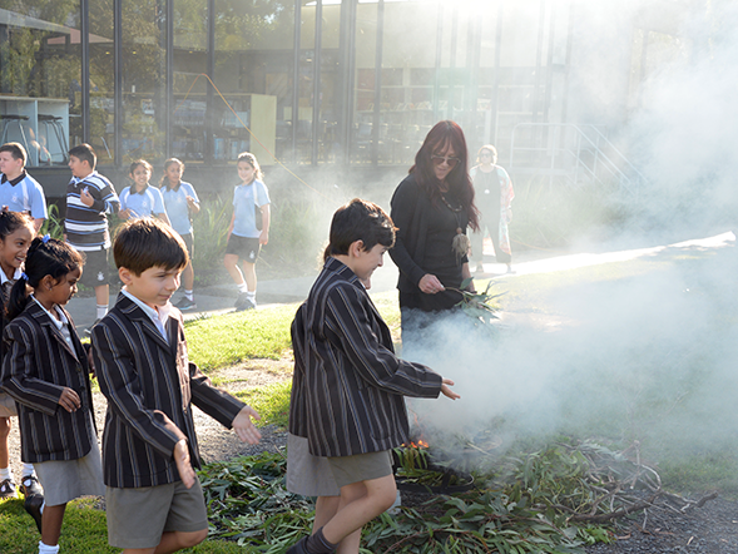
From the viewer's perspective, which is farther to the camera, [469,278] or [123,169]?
[123,169]

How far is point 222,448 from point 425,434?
1539 millimetres

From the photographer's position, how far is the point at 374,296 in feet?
30.0

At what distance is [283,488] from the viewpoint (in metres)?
3.70

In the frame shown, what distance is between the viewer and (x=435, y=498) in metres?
3.33

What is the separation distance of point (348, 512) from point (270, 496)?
1.03m

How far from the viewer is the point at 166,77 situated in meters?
12.2

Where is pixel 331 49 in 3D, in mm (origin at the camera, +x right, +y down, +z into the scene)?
(-805, -4863, 15246)

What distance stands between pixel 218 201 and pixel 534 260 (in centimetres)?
550

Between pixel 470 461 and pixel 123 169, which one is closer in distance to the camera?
pixel 470 461

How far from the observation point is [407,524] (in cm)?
323

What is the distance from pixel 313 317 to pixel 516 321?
17.3 ft

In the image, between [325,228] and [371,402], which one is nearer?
[371,402]

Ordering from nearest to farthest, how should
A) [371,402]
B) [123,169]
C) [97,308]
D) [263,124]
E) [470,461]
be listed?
[371,402] → [470,461] → [97,308] → [123,169] → [263,124]

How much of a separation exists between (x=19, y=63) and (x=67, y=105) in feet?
2.83

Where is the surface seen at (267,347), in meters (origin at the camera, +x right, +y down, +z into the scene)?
(-0.95, 0.66, 6.64)

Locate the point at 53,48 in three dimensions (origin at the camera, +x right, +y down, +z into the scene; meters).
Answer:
(-4.78, -3.46, 10.72)

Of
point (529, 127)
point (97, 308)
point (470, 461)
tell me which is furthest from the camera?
point (529, 127)

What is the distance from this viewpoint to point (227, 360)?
617 cm

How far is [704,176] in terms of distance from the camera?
1025 cm

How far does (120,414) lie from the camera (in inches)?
87.4

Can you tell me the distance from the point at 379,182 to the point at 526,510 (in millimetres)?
13526

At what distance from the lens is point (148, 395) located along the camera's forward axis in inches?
89.9
